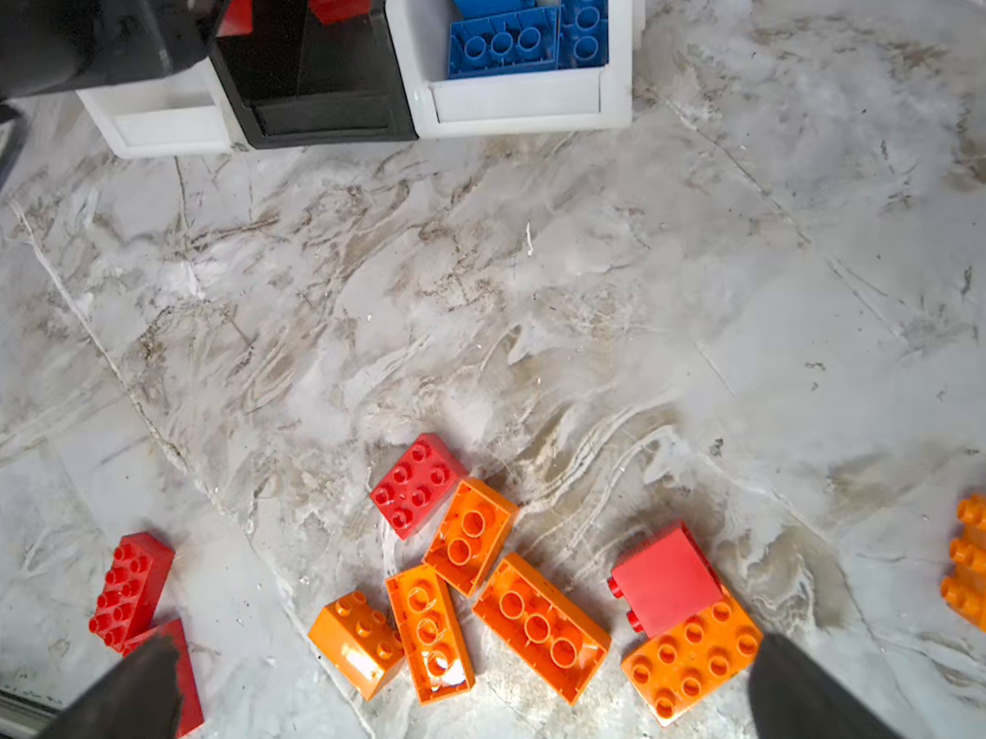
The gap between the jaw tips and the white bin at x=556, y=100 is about 26.8 cm.
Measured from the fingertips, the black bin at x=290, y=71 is 39.2 cm away.
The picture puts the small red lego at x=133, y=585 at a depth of 38.6 cm.
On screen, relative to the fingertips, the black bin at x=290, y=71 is higher.
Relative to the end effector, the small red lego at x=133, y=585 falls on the left.
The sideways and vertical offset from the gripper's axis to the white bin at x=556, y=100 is 5.0 cm right and 5.3 cm up.
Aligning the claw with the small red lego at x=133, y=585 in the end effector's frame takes 21.6 cm left and 22.4 cm down.
